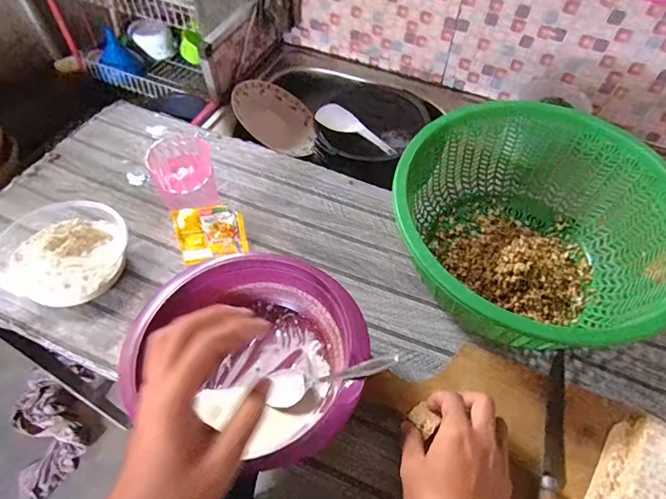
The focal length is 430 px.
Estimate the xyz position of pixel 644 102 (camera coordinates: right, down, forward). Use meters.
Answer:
(0.591, -0.279, 0.801)

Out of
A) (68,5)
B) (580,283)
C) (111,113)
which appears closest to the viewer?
(580,283)

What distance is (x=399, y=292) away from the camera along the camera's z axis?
22.08 inches

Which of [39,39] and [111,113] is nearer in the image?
[111,113]

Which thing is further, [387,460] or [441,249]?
[441,249]

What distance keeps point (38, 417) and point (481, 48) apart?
4.560 ft

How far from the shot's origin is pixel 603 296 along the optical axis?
0.530 meters

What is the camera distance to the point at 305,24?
0.880 meters

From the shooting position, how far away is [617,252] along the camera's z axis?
548 millimetres

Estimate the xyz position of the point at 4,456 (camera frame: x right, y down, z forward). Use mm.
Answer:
(-835, 527, 1110)

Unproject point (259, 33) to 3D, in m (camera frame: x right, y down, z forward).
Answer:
(-0.151, -0.443, 0.883)

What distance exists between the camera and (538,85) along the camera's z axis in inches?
33.76

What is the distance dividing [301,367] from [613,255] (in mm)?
426

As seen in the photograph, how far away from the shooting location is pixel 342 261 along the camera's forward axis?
58.5 cm

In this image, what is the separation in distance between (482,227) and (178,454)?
1.551 feet

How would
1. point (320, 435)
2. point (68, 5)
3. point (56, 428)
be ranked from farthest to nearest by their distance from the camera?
point (68, 5) > point (56, 428) > point (320, 435)

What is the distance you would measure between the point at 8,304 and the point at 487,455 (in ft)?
1.830

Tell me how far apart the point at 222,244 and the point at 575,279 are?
0.466 meters

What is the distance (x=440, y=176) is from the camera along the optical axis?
60.6 centimetres

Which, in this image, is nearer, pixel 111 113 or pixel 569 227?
pixel 569 227

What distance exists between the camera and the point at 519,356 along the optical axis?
507 mm

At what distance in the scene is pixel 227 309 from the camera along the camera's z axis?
0.331 m

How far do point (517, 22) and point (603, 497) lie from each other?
765mm
